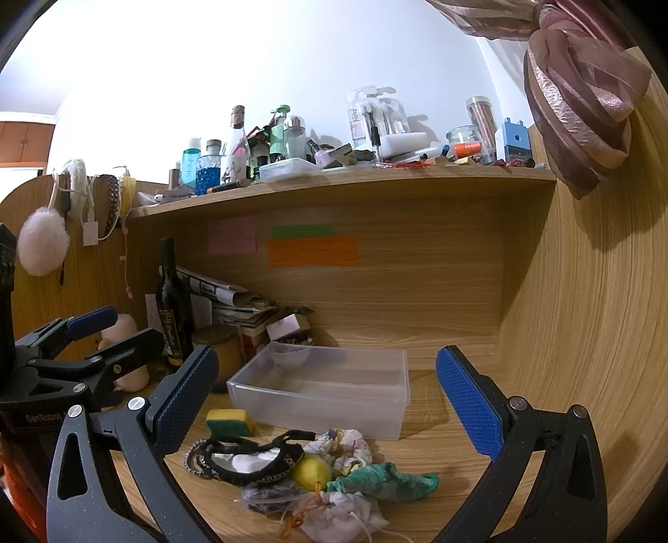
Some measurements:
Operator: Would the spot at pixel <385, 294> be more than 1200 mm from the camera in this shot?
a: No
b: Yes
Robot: a
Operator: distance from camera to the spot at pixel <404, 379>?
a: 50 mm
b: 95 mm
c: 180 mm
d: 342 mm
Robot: d
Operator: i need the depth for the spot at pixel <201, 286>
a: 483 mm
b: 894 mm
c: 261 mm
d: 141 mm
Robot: a
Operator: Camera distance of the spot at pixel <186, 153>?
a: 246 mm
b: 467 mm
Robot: b
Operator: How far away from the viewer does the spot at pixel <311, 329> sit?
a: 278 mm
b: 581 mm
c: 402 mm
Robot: b
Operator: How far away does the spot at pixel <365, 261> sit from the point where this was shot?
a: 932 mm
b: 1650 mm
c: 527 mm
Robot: c
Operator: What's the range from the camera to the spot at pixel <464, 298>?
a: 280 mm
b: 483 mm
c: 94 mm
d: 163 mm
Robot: b
